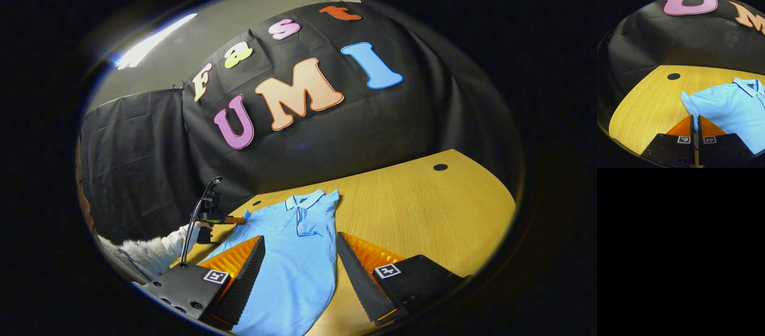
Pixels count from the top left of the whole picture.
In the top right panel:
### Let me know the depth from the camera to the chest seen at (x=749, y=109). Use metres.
It's roughly 0.129 m from the lens.

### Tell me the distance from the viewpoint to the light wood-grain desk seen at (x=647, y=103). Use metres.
It's about 0.180 m away.

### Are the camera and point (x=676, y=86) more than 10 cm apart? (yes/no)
yes

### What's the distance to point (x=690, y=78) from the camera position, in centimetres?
27.7 cm.

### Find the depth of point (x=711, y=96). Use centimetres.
Close to 18.8 cm.

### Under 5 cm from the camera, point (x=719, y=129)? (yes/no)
no

